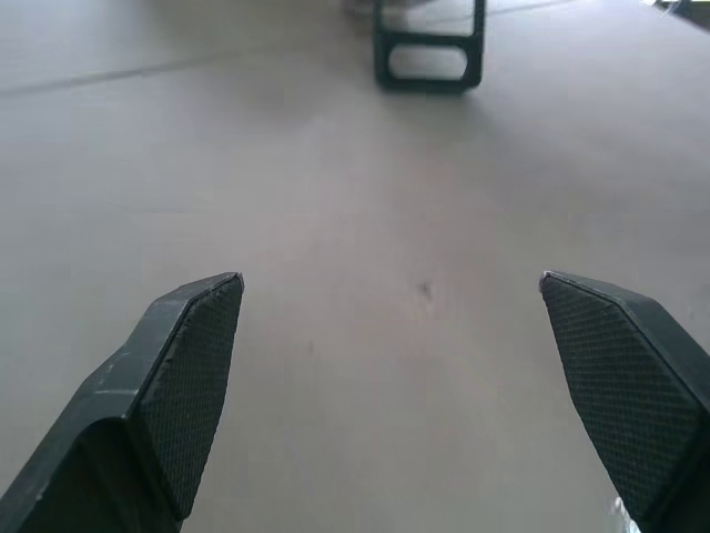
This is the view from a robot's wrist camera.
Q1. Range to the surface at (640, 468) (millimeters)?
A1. I'd estimate 66 mm.

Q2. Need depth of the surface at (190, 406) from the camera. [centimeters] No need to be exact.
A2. Roughly 7 cm from the viewpoint.

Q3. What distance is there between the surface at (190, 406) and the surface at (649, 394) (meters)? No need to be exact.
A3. 0.07 m or so.

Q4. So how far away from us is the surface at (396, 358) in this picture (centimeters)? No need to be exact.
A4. 17 cm from the camera.

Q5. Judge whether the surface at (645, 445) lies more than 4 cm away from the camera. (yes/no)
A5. Yes.

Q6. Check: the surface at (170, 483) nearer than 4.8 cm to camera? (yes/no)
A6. No.

